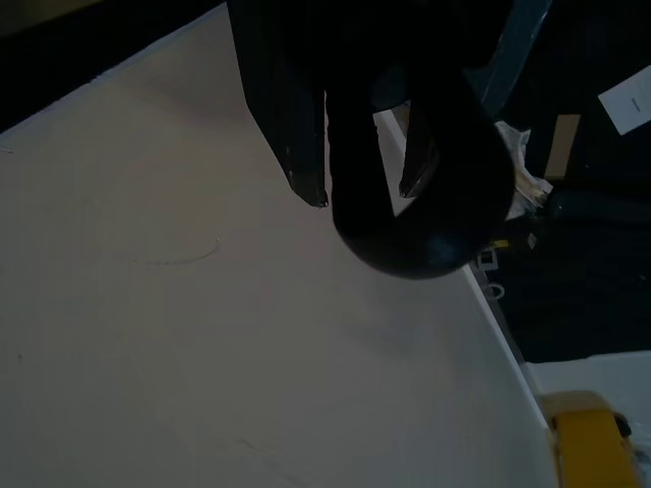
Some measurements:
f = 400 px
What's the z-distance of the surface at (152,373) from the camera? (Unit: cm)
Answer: 21.5cm.
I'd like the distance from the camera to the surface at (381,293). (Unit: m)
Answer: 0.483m.
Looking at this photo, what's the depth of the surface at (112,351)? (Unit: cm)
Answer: 20.1cm.
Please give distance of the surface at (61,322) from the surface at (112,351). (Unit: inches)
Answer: 1.1in.
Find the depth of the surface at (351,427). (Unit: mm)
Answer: 357mm.
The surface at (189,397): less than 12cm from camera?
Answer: Nope.
